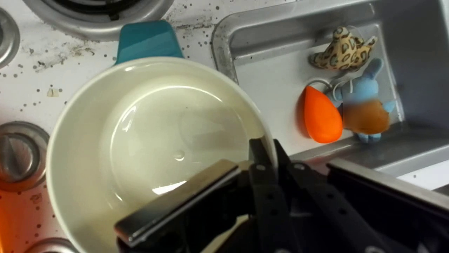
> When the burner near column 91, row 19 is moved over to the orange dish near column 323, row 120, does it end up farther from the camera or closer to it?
farther
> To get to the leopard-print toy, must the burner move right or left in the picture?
right
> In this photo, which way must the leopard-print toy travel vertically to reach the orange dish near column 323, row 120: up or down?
down
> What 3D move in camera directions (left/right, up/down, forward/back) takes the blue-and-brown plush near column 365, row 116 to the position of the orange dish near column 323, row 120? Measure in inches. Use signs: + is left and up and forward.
[+1.9, -0.2, +0.1]
